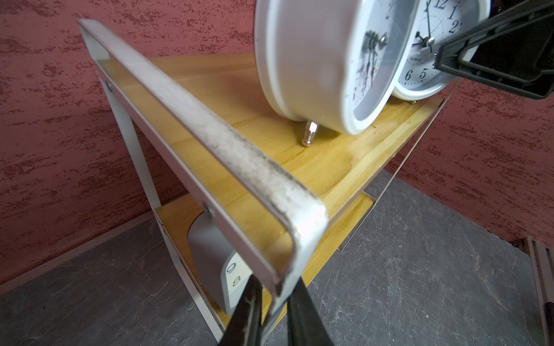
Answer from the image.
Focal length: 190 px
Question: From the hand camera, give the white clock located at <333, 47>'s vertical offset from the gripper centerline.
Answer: Moving 9.3 cm up aligns it.

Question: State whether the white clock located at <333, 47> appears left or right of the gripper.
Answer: For the white clock located at <333, 47>, it's right.

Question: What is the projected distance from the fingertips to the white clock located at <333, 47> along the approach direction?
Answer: 1.5 cm along the approach axis.

